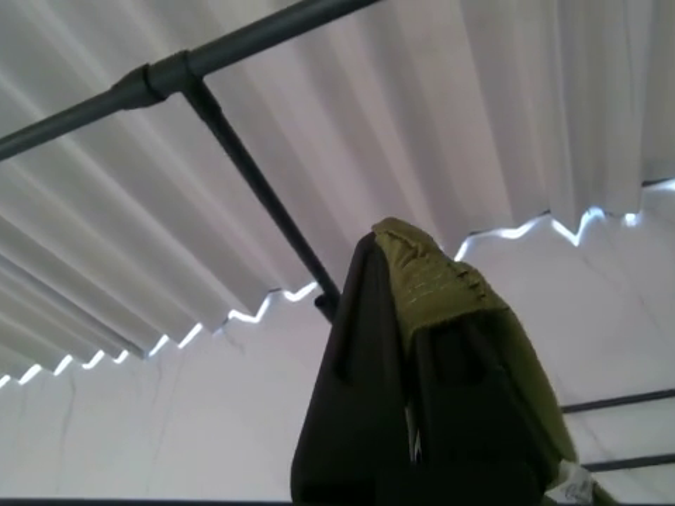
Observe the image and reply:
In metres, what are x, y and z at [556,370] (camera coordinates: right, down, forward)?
(0.595, 0.320, 1.213)

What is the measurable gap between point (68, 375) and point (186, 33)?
5.535ft

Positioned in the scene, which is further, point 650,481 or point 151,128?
point 151,128

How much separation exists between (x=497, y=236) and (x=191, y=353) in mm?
1252

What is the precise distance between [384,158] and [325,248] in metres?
0.41

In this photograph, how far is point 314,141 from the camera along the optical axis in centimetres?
129.6

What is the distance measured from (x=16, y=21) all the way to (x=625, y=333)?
1.71m

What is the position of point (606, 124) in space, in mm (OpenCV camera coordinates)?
(728, -348, 1203)

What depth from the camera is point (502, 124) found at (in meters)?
1.24

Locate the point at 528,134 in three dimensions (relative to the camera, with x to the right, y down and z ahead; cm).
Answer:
(54.0, -33.6, 127.0)

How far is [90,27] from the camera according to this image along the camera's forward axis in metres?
1.06

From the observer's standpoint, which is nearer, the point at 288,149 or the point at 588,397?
the point at 588,397

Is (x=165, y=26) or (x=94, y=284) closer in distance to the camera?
(x=165, y=26)

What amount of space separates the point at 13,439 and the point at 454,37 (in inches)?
90.40

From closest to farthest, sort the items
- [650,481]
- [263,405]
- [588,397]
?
[650,481] < [588,397] < [263,405]

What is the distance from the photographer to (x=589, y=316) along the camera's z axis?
4.166 ft

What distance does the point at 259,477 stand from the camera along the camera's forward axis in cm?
139.6

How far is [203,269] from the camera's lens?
64.32 inches

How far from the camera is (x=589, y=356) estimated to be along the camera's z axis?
3.955 ft

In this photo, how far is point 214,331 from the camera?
72.98 inches

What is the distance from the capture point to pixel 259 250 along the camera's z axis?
1626 millimetres

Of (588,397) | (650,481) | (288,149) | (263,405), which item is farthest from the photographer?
(263,405)

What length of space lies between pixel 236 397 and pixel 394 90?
1147 millimetres
